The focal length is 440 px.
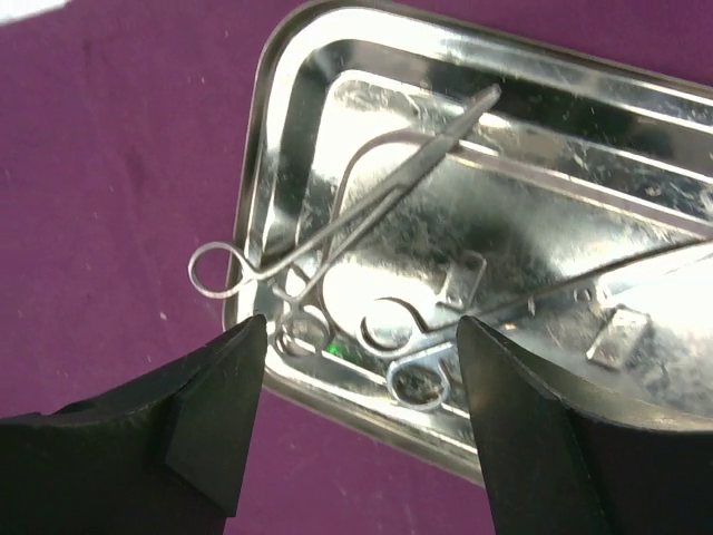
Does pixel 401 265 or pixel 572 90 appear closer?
pixel 572 90

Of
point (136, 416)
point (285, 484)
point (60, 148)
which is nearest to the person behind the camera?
point (136, 416)

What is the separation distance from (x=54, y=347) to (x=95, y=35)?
0.594ft

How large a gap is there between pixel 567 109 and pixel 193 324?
0.617 feet

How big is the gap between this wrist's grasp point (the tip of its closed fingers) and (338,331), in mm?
47

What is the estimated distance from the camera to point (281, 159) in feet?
0.572

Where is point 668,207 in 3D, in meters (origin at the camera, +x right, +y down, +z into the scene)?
(0.098, -0.021, 0.139)

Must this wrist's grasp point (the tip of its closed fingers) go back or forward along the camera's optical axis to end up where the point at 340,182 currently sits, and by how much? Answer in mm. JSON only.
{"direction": "forward", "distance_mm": 21}

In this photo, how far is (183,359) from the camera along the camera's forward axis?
0.103 meters

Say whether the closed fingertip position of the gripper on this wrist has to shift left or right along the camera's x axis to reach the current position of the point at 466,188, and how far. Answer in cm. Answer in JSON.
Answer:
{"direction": "right", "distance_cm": 3.7}

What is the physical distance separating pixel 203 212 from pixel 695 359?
0.202 m

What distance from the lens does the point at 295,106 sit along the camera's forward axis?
0.542ft

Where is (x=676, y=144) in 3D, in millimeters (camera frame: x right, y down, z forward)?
(95, -40, 133)

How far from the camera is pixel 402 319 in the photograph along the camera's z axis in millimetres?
182

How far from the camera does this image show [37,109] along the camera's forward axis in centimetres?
20.3

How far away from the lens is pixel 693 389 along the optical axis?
156 millimetres

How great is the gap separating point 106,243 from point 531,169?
201 millimetres

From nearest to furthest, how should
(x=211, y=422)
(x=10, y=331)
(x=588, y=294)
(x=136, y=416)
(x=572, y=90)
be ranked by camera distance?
1. (x=136, y=416)
2. (x=211, y=422)
3. (x=572, y=90)
4. (x=588, y=294)
5. (x=10, y=331)

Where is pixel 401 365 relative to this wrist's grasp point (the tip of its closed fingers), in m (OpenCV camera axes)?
(0.017, 0.021, 0.040)

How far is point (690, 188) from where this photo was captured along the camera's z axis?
5.35 inches

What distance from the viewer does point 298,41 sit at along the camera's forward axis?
0.512 feet

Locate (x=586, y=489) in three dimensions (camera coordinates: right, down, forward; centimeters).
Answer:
(3.3, 3.2, 6.4)

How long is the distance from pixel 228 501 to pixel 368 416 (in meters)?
0.103

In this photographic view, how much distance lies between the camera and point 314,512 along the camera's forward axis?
0.788 ft

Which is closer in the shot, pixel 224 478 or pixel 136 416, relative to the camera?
pixel 136 416

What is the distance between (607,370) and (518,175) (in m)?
0.081

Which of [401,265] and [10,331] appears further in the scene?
[10,331]
